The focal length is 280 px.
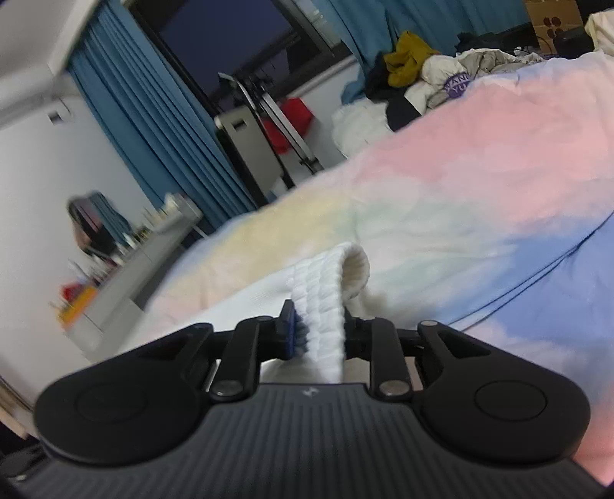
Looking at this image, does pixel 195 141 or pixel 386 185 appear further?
pixel 195 141

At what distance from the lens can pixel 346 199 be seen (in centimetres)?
46.2

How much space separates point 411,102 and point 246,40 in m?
1.252

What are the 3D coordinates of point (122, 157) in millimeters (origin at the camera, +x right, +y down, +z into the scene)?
(-1532, -633, 1870)

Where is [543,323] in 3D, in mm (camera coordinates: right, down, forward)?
(166, 63, 146)

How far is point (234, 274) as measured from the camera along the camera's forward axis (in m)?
0.511

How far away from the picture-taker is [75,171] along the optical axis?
148.2cm

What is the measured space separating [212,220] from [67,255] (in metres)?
1.091

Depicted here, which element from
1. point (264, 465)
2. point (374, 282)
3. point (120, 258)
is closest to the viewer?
point (264, 465)

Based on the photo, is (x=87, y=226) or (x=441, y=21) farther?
(x=87, y=226)

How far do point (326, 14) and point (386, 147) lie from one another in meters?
1.082

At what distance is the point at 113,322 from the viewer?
3.655ft

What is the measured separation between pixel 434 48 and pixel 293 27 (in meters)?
0.833

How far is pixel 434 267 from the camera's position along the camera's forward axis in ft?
0.845

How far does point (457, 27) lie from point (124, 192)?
2.453 meters

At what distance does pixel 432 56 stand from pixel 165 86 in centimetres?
157.6

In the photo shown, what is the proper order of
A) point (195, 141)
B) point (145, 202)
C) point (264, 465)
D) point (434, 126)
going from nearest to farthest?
point (264, 465) → point (434, 126) → point (195, 141) → point (145, 202)

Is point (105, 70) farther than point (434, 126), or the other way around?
point (105, 70)

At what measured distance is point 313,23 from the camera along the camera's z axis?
1.354 m

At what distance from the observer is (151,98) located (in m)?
1.556

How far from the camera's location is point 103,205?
1609 millimetres

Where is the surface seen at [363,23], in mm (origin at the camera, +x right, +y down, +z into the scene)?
(253, -1045, 1101)

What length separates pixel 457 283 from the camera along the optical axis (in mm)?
222
